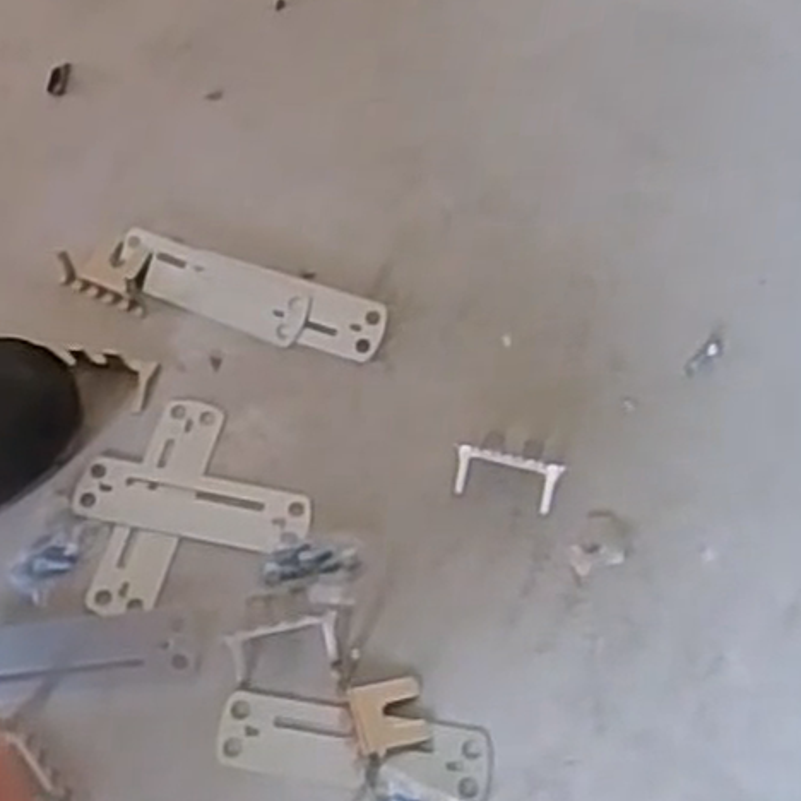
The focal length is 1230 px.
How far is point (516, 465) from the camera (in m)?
0.475
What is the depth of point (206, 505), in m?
0.489
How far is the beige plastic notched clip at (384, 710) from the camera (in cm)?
43.6
